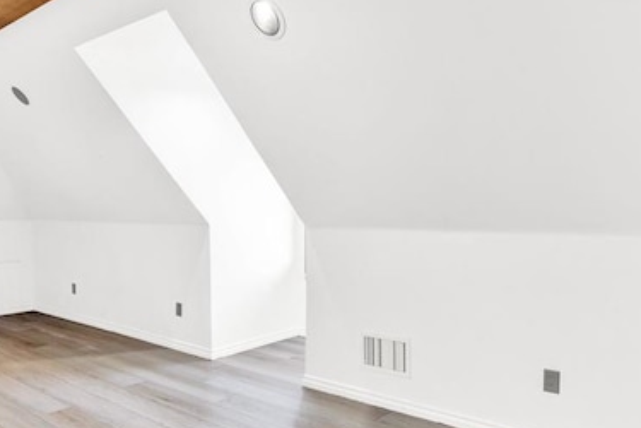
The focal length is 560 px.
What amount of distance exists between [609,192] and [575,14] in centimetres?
74

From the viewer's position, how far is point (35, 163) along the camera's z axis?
4.29m

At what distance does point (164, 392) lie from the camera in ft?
10.1

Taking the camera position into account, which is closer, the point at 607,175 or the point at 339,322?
the point at 607,175

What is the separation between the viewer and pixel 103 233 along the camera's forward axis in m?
4.57

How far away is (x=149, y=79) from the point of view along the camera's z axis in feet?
10.9

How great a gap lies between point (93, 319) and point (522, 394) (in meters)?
3.54

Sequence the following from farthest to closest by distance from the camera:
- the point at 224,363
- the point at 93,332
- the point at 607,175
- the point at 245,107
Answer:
the point at 93,332 → the point at 224,363 → the point at 245,107 → the point at 607,175

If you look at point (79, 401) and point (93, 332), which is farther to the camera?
point (93, 332)

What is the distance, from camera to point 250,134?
2.96 m

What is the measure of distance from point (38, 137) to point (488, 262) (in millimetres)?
3207

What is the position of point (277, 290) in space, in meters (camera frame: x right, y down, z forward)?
(-0.35, 0.60, 4.37)

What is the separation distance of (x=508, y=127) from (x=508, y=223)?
511 millimetres

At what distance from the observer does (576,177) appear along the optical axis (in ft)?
7.62

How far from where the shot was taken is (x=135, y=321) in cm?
433

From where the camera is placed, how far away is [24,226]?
525cm

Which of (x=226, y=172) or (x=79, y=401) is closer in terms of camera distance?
(x=79, y=401)

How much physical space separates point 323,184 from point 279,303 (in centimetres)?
170

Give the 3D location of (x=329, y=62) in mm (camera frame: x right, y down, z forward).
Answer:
(23, -622, 2384)

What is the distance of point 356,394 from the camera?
3113 millimetres

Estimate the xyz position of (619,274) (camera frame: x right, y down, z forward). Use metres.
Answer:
(1.16, 0.25, 2.43)

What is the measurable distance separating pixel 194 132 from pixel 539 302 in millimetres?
2227

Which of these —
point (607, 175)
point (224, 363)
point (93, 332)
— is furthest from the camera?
point (93, 332)
